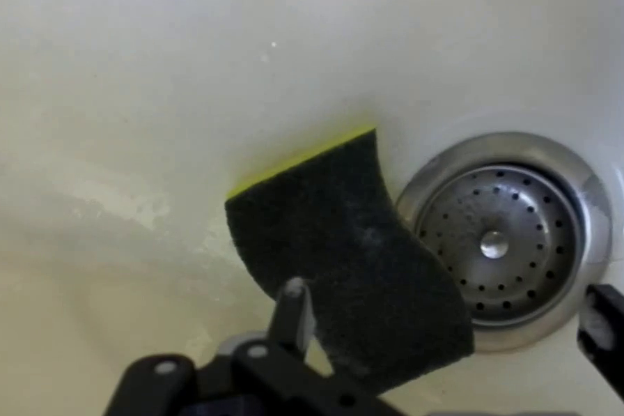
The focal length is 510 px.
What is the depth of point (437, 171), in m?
0.238
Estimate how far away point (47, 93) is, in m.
0.214
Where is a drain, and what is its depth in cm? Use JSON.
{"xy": [504, 208], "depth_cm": 25.5}
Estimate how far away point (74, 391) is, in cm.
25.7
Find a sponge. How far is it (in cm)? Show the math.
Pixel: (318, 230)
Endpoints: (291, 163), (406, 380)
Size in pixels = sqrt((406 - 291)**2 + (380 - 163)**2) = 246 px
Actual size ~ 11.2 cm
Depth = focal length * actual size / size in pixels = 510 * 11.2 / 246 = 23.2 cm
